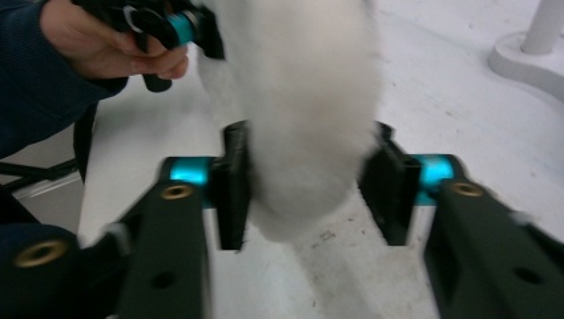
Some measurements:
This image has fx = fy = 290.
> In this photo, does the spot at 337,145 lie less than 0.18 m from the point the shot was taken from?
yep
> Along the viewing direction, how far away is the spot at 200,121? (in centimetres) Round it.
29
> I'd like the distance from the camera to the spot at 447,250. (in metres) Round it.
0.07
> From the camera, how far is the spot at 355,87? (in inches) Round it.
3
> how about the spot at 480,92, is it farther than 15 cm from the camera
yep
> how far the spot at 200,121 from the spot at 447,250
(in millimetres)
258
